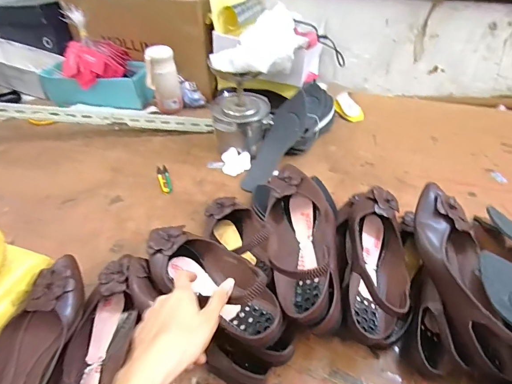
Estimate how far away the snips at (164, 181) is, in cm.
74.6
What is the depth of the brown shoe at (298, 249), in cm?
47.9
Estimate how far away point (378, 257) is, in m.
0.448
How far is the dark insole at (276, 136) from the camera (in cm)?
74.3
